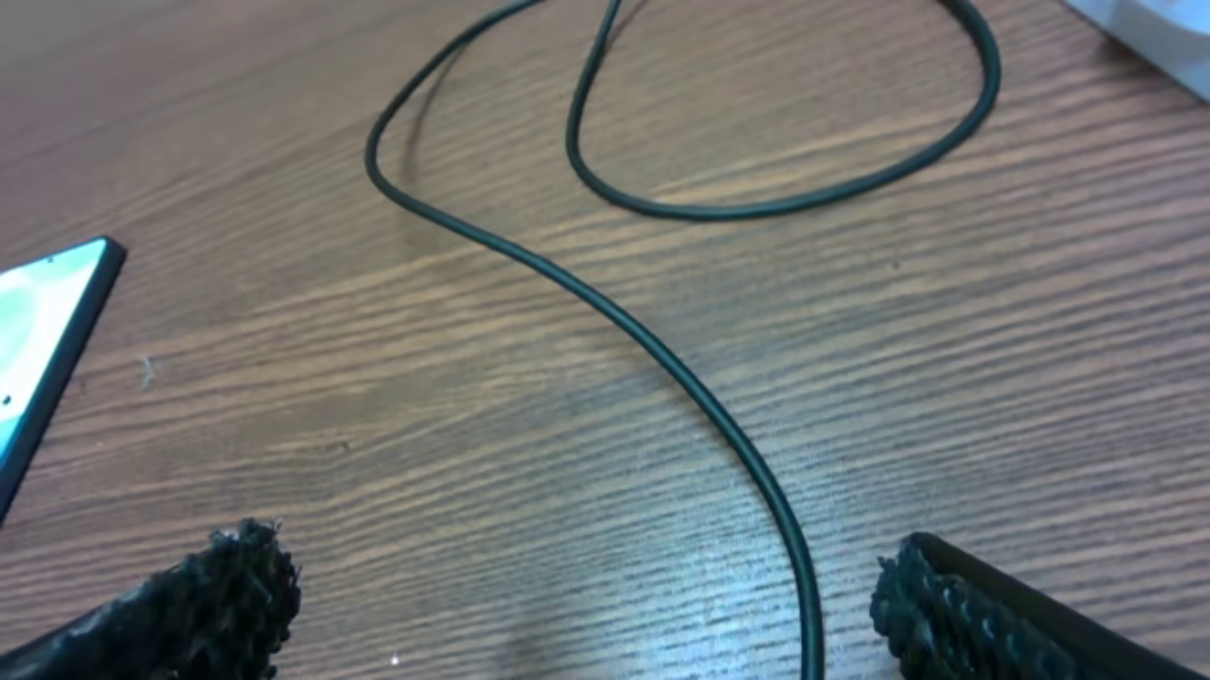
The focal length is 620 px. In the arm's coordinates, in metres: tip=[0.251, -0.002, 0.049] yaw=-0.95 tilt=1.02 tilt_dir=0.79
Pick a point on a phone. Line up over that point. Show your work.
Phone: at (57, 289)
Going straight down, the gripper lands at: (667, 621)
Gap right in the image ~ -0.283 m
Gap up in the image ~ 0.151 m
Image right, in the arm's axes = (cos(yaw), sin(yaw)) = (cos(-0.95), sin(-0.95)) = (0.582, -0.813)
Image up, in the arm's axes = (-sin(yaw), cos(yaw)) = (0.813, 0.582)
Move = gap right * image right + gap up * image up = -0.283 * (0.582, -0.813) + 0.151 * (0.813, 0.582) = (-0.042, 0.318) m
Goal = tip + move = (0.251, -0.002) + (-0.042, 0.318) = (0.209, 0.316) m
Distance to move = sqrt((-0.042)**2 + 0.318**2) = 0.321 m
Lined up to begin with (within 0.02 m)? 0.321 >= 0.02, so no
